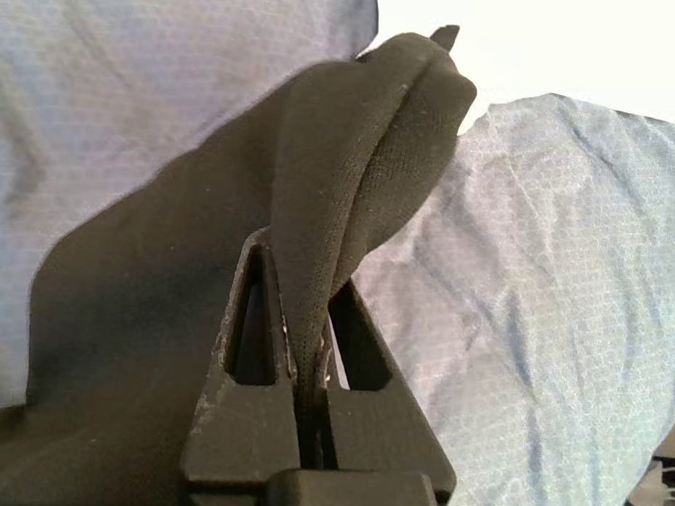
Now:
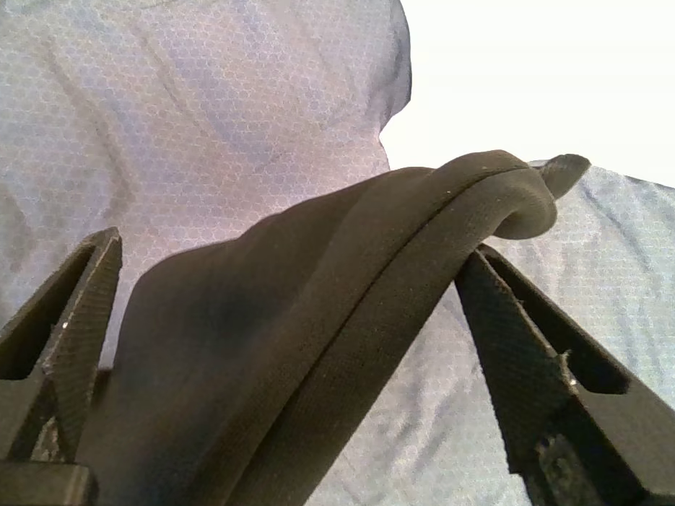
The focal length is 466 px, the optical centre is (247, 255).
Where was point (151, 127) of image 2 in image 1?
[59, 82]
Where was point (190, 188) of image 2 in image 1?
[116, 157]
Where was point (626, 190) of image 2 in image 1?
[617, 126]
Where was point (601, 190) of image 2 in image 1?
[590, 127]
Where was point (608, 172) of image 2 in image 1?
[597, 108]
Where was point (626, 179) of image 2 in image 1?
[616, 114]
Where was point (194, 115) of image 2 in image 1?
[115, 65]
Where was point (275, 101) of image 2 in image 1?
[216, 42]
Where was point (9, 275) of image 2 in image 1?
out of view
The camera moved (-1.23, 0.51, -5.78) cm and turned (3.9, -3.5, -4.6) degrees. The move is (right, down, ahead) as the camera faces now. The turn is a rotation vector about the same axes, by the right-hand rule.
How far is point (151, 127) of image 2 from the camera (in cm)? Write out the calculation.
Match in image 1: (59, 82)
Lens distortion: small
With the camera's turn undone = (59, 82) rotated by (-3.9, 3.5, 4.6) degrees = (108, 108)
Disparity in x = 108 - 151 = -43 px
Pixels from centre = 108 - 247 = -139 px
Depth = (focal length * move right - pixels from centre * move ahead) / disparity = (466 * (-1.23) - (-139) * (-5.78)) / (-43) = (-573.18 - 803.42) / (-43) = -1376.6 / (-43) = 32.0 cm
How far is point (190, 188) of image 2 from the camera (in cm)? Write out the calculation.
Match in image 1: (116, 157)
Lens distortion: small
With the camera's turn undone = (116, 157) rotated by (-3.9, 3.5, 4.6) degrees = (154, 182)
Disparity in x = 154 - 190 = -36 px
Pixels from centre = 154 - 247 = -93 px
Depth = (focal length * move right - pixels from centre * move ahead) / disparity = (466 * (-1.23) - (-93) * (-5.78)) / (-36) = (-573.18 - 537.54) / (-36) = -1110.72 / (-36) = 30.9 cm
